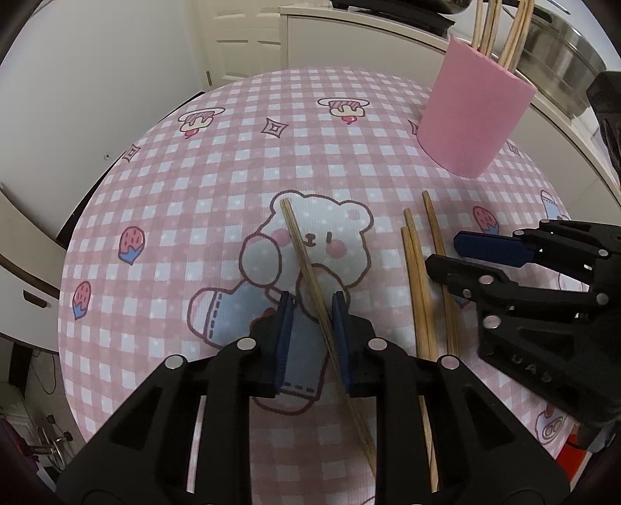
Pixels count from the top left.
camera to the spot at pixel 307,83 distance pls
Report lengths in inches.
=> 9.5 inches
What's the depth to the spot at pixel 306,248? Report lengths in inches.
=> 5.6 inches
Tell me: the spot at pixel 407,45 or the spot at pixel 407,105, which is nearer the camera?
=> The spot at pixel 407,105
Let me know the depth of the spot at pixel 276,198. Report lengths in inches.
=> 6.2 inches
How far away does the spot at pixel 240,305 sit from the point where this was shot? Report lengths in inches.
=> 4.9 inches
For this image, is the spot at pixel 279,60 less than 20 inches away from the camera? Yes or no?
=> No
Next, the distance between the spot at pixel 306,248 and the spot at pixel 279,60. Report lengths in inches.
=> 46.8 inches
